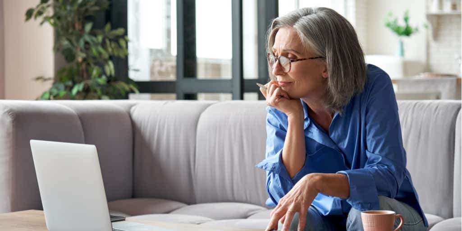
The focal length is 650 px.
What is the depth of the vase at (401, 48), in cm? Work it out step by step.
Edges: (400, 38), (401, 57)
True size ~ 25.7 cm
Apparent size = sqrt((401 - 400)**2 + (57 - 38)**2) = 19 px
Distance = focal length * true size / apparent size = 650 * 25.7 / 19 = 879.2 cm
